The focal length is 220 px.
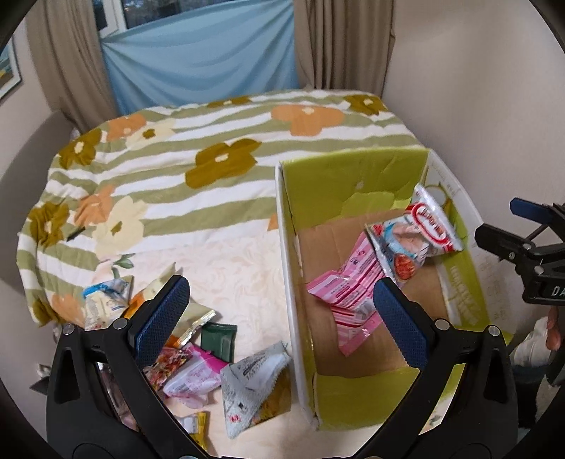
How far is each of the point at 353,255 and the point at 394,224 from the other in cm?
7.9

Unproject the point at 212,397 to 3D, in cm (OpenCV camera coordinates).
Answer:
(-9.5, 24.5, 20.6)

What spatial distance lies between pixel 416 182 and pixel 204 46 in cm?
132.6

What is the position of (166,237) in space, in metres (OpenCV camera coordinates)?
(-0.343, 0.061, 0.571)

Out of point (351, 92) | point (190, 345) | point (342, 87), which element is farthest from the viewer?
point (342, 87)

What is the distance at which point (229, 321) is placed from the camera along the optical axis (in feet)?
0.90

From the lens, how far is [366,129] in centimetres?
79.4

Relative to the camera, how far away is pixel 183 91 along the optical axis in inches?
44.54

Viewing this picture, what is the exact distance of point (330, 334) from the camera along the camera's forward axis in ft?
0.84

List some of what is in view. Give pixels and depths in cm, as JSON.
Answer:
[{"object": "pink-and-white packet", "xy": [197, 374], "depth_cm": 19.2}, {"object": "dark green packet", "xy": [219, 339], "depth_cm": 25.4}, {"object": "grey-white crumpled packet", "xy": [250, 385], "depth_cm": 14.8}]

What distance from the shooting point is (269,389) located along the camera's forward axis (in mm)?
143

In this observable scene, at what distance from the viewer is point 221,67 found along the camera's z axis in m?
1.07

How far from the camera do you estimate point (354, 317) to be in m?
0.25

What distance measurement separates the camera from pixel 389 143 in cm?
74.1

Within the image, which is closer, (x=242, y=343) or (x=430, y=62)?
(x=242, y=343)

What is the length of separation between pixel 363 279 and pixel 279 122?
723 millimetres

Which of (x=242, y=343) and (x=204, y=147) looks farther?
(x=204, y=147)

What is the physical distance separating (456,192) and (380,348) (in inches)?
9.37
